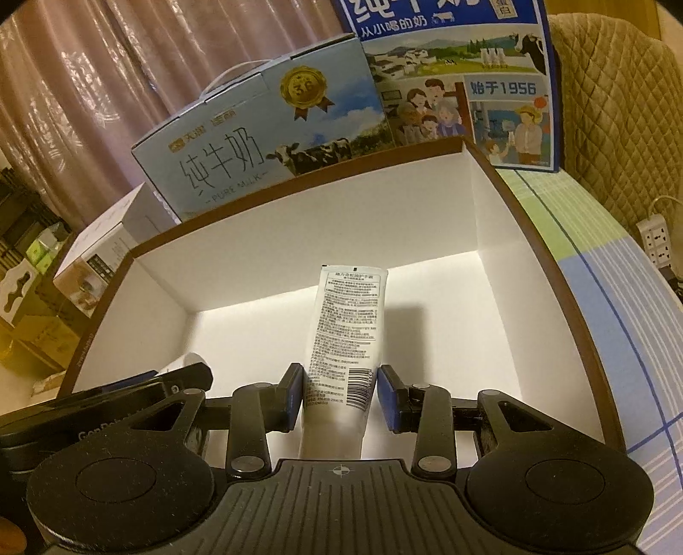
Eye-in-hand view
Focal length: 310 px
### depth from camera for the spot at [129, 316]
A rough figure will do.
275 mm or so.

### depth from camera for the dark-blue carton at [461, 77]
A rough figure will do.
276 mm or so.

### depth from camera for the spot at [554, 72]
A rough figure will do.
217 mm or so.

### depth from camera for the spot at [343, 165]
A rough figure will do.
224 mm or so.

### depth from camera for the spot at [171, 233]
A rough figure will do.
272 mm or so.

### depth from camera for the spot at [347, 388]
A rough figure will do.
140 mm or so.

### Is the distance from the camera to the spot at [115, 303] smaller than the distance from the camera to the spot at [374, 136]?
Yes

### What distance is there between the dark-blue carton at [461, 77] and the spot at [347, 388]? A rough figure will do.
Approximately 342 mm.

